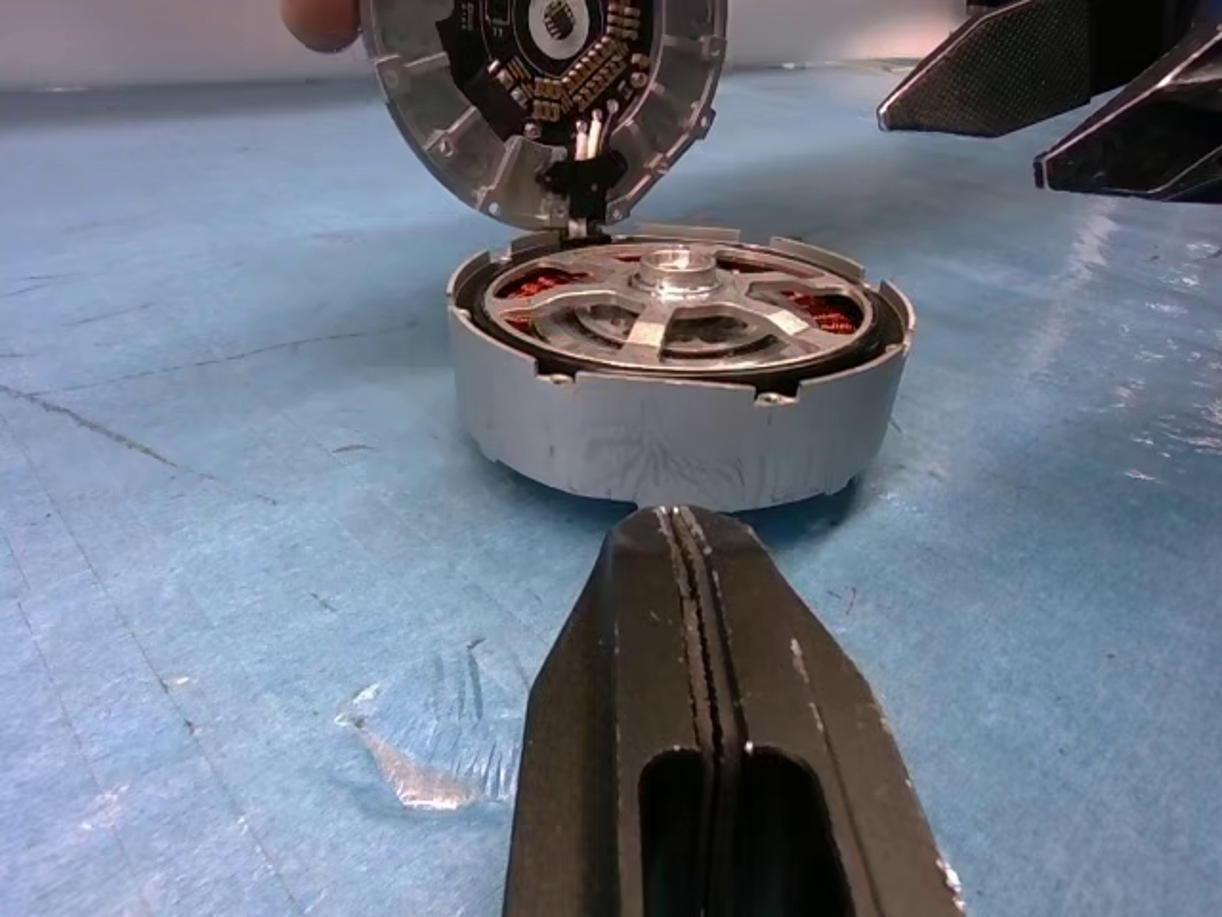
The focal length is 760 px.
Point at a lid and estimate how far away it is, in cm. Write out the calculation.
Location: (548, 109)
Opposite edges: (394, 117), (713, 117)
Apparent size = 713 - 394 = 319 px
Real size ≈ 7.8 cm
Depth = focal length × real size / apparent size = 760 × 7.8 / 319 = 18.6 cm
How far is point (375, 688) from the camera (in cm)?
11.1
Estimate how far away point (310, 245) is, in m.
0.272
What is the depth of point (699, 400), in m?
0.126
